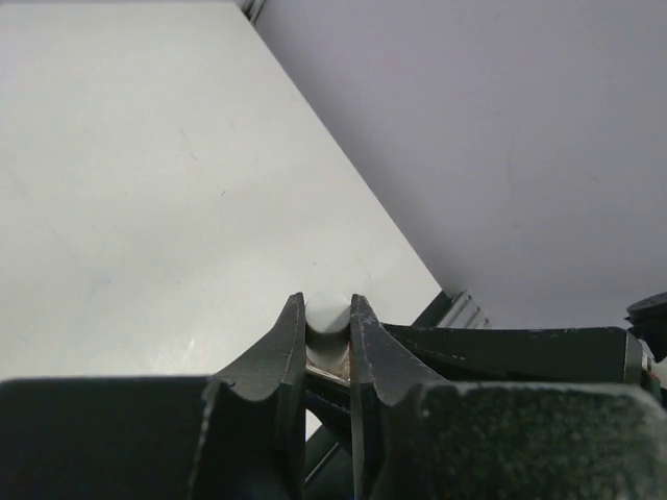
camera distance difference the spot at pixel [51, 39] vs the spot at pixel [133, 365] - 9.7 cm
camera distance difference the spot at pixel [618, 24] vs the spot at pixel [265, 339] - 41.1 cm
camera distance difference the spot at pixel [353, 255] vs the spot at pixel [20, 117] - 21.4 cm
3D dist the spot at pixel [265, 339] to the spot at pixel [51, 39] - 65.3 cm
the spot at pixel [532, 110] depth estimate - 61.4 cm
